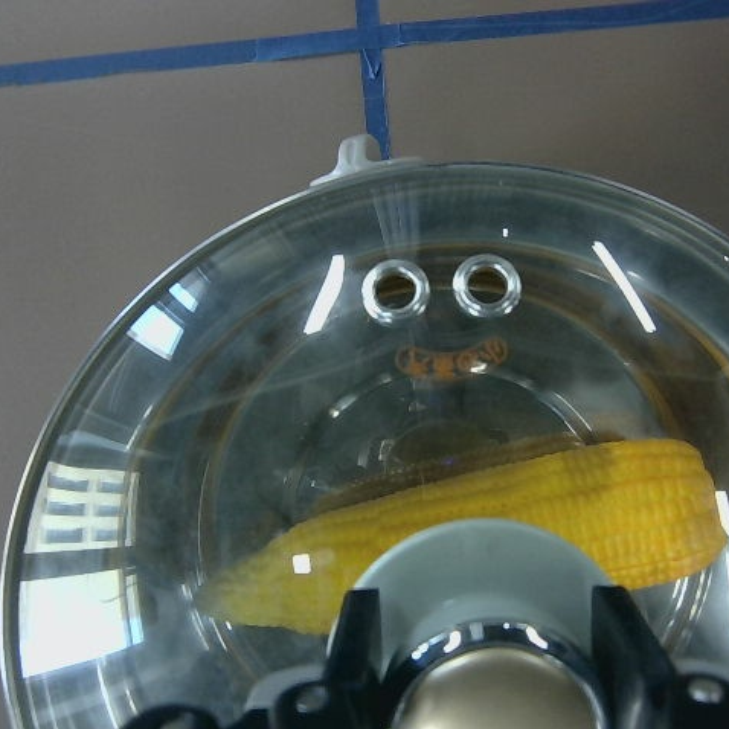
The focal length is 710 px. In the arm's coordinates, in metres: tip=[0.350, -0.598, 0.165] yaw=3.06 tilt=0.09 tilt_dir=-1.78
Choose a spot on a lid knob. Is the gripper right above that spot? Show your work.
Lid knob: at (481, 699)
Going straight down, the gripper lands at: (485, 626)
Error right in the image ≈ -0.004 m
Error up in the image ≈ 0.000 m
Image right, in the arm's axes = (cos(yaw), sin(yaw)) = (cos(3.06), sin(3.06)) = (-0.997, 0.082)
Image up, in the arm's axes = (-sin(yaw), cos(yaw)) = (-0.082, -0.997)
Move = error right · image right + error up · image up = -0.004 · (-0.997, 0.082) + 0.000 · (-0.082, -0.997) = (0.004, 0.000) m
New position = tip + move = (0.350, -0.598) + (0.004, 0.000) = (0.354, -0.598) m
Distance to move = √(0.004² + 0.000²) = 0.004 m
Lined up (within 0.02 m)? 0.004 < 0.02, so yes
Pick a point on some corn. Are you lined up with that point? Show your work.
Corn: at (549, 502)
Going straight down, the gripper lands at: (485, 626)
Error right in the image ≈ 0.027 m
Error up in the image ≈ 0.014 m
Image right, in the arm's axes = (cos(yaw), sin(yaw)) = (cos(3.06), sin(3.06)) = (-0.997, 0.082)
Image up, in the arm's axes = (-sin(yaw), cos(yaw)) = (-0.082, -0.997)
Move = error right · image right + error up · image up = 0.027 · (-0.997, 0.082) + 0.014 · (-0.082, -0.997) = (-0.028, -0.012) m
New position = tip + move = (0.350, -0.598) + (-0.028, -0.012) = (0.322, -0.610) m
Distance to move = √((-0.028)² + (-0.012)²) = 0.030 m
Lined up (within 0.02 m)? 0.030 ≥ 0.02, so no
